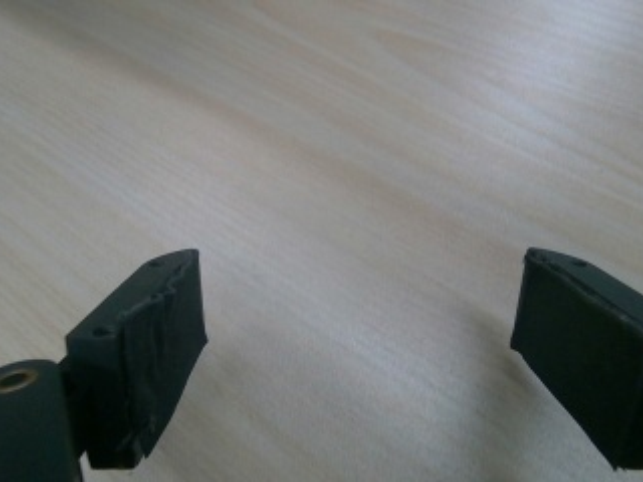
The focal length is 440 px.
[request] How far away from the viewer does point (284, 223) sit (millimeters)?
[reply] Looks like 132 millimeters.
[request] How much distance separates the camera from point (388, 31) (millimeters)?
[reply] Roughly 176 millimeters from the viewpoint.
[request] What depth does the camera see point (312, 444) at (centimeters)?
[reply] Somewhere near 10.1 centimeters.
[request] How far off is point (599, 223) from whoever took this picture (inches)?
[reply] Depth: 5.1 inches.
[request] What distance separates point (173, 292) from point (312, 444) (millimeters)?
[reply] About 51 millimeters, straight-line.
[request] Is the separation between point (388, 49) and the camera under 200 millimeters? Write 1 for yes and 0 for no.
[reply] 1
